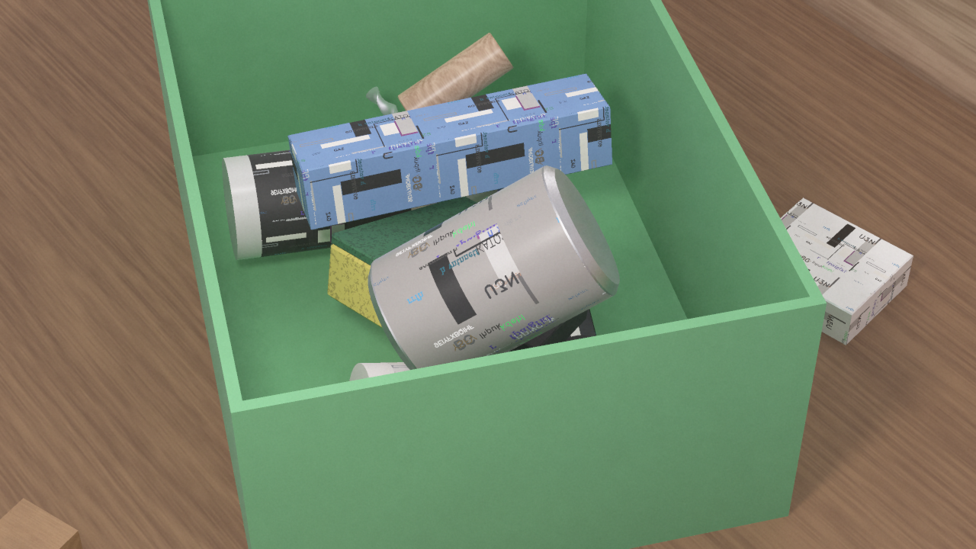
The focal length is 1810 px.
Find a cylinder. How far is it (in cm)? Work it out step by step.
Pixel: (459, 75)
Edges: (416, 108), (501, 50)
Apparent size = √((501 − 416)² + (108 − 50)²) = 103 px
True size ≈ 6.3 cm
Depth = focal length × true size / apparent size = 1810 × 6.3 / 103 = 110.7 cm
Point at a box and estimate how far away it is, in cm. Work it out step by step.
Pixel: (449, 150)
Edges: (295, 183), (610, 118)
Apparent size = √((610 − 295)² + (183 − 118)²) = 322 px
True size ≈ 18.9 cm
Depth = focal length × true size / apparent size = 1810 × 18.9 / 322 = 106.2 cm
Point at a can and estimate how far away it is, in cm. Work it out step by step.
Pixel: (494, 274)
Edges: (387, 336), (596, 221)
Apparent size = √((596 − 387)² + (336 − 221)²) = 239 px
True size ≈ 12.2 cm
Depth = focal length × true size / apparent size = 1810 × 12.2 / 239 = 92.4 cm
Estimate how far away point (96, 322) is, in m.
1.136
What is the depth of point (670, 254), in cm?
114.5
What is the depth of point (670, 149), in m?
1.105
